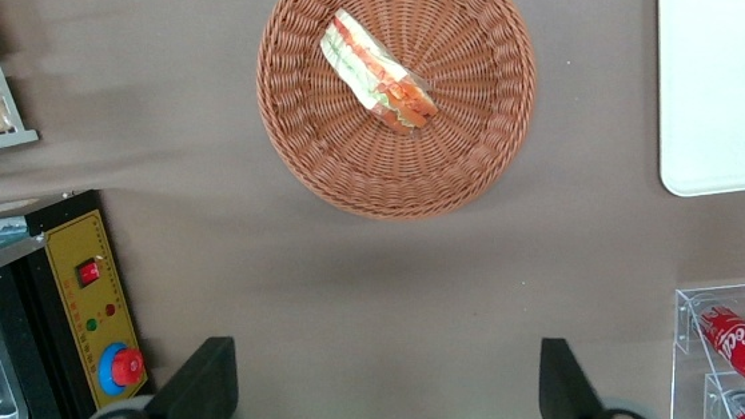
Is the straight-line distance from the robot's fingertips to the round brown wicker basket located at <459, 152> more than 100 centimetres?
no
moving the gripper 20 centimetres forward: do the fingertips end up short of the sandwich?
yes
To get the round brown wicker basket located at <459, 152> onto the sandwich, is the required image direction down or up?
up
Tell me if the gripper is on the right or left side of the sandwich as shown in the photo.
right
